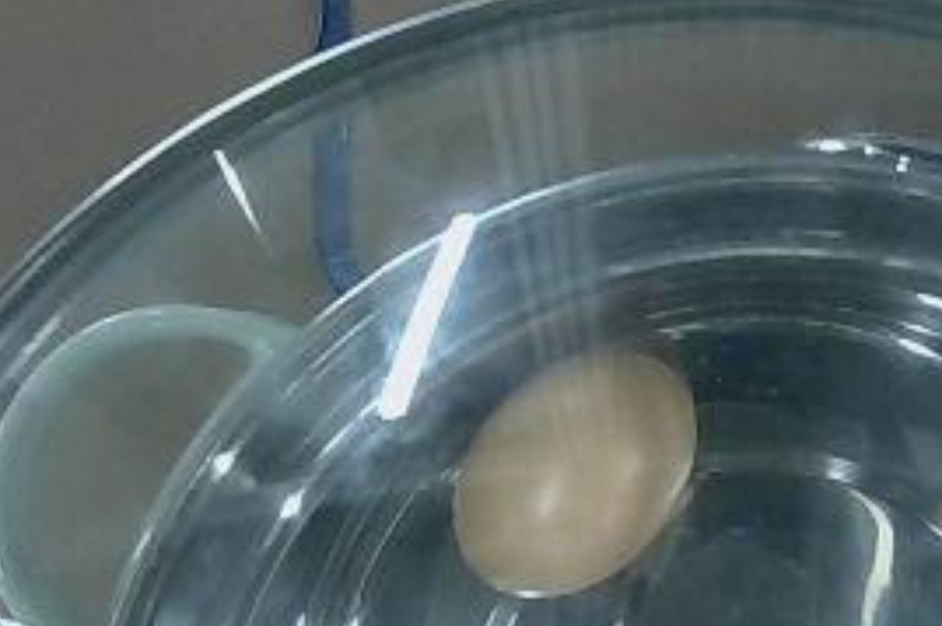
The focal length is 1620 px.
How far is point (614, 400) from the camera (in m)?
0.28
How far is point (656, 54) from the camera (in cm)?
23.4
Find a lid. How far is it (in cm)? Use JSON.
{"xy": [481, 498], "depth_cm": 28.5}
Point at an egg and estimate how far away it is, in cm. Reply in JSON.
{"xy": [576, 470], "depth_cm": 28.7}
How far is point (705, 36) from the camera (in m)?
0.23
